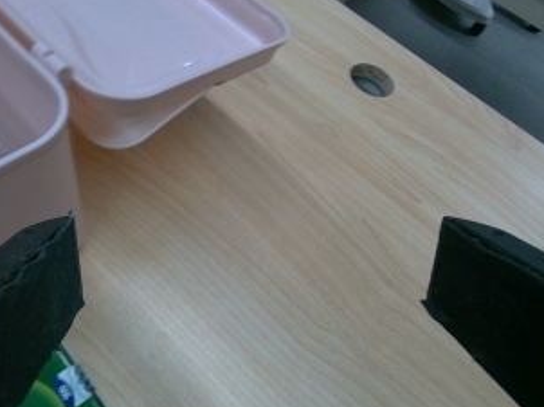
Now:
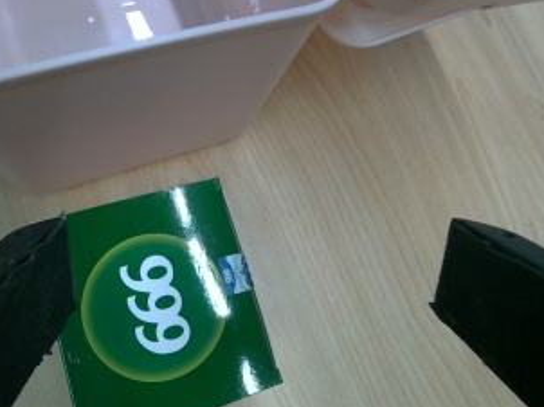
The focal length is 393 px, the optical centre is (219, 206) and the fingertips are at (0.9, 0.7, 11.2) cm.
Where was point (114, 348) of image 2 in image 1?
out of view
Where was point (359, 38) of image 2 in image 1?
[128, 139]
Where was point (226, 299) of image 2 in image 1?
out of view
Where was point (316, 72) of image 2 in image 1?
[135, 170]
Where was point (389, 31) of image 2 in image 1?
[151, 125]
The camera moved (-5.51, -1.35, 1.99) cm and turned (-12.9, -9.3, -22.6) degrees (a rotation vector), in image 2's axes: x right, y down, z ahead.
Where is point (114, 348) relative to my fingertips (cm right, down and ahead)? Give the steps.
Same point in image 1: out of view, so can't triangulate
Depth ≈ 14.1 cm
Right of the camera = (x - centre x) * depth / focal length = (114 - 219) * 14.1 / 393 = -3.8 cm
Down from the camera = (y - centre y) * depth / focal length = (348 - 206) * 14.1 / 393 = 5.1 cm
From the fingertips = (right, down, depth) - fingertips = (-3.8, 5.1, 14.1) - (0.9, 0.7, 11.2) = (-4.7, 4.4, 2.9) cm
Between the fingers? no
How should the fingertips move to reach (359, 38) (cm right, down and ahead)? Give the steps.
Same point in image 1: (128, 139)
Lens distortion: small
Without the rotation = (128, 139) rotated by (12.9, 9.3, 22.6) degrees = (240, 27)
Parallax in x = 240 - 359 = -119 px
Pixels from centre = 240 - 219 = 21 px
Depth = (focal length * move right - pixels from centre * move ahead) / parallax = (393 * (-5.51) - 21 * 1.99) / (-119) = (-2165.43 - 41.79) / (-119) = -2207.22 / (-119) = 18.5 cm
Right of the camera = (x - centre x) * depth / focal length = (359 - 219) * 18.5 / 393 = 6.6 cm
Down from the camera = (y - centre y) * depth / focal length = (38 - 206) * 18.5 / 393 = -7.9 cm
From the fingertips = (right, down, depth) - fingertips = (6.6, -7.9, 18.5) - (0.9, 0.7, 11.2) = (5.7, -8.6, 7.3) cm
Between the fingers? no
